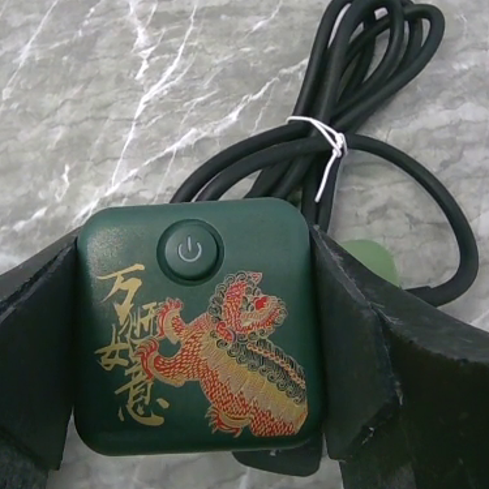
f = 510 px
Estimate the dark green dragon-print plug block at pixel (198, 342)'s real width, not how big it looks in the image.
about 5.3 cm
